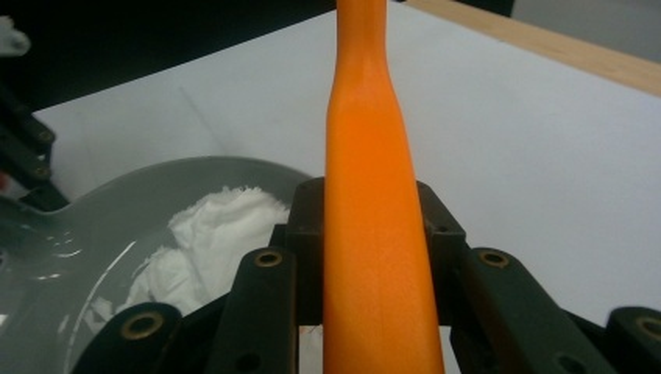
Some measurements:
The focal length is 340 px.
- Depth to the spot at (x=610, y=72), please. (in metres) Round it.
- Around 0.32 metres.
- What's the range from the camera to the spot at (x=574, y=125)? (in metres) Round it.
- The camera is 0.25 metres from the spot at (x=574, y=125).
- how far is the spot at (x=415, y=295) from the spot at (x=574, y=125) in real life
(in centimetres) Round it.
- 25 centimetres or so.
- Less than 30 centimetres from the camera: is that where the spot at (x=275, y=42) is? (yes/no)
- no
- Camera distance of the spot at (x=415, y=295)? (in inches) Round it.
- Approximately 3 inches.
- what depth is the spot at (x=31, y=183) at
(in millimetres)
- About 187 millimetres.
